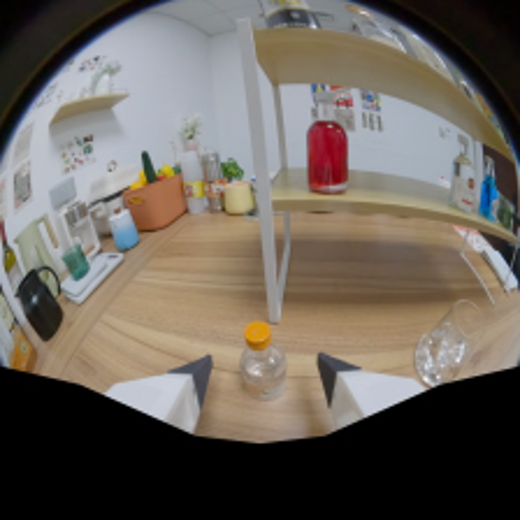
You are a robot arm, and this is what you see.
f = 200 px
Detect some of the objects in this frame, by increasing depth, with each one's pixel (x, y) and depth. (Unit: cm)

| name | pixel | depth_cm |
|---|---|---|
| clear bottle with orange cap | [263, 363] | 13.6 |
| red liquid bottle | [326, 142] | 14.2 |
| wooden shelf | [367, 191] | 17.5 |
| orange basket | [156, 205] | 53.6 |
| yellow plant pot | [237, 198] | 57.1 |

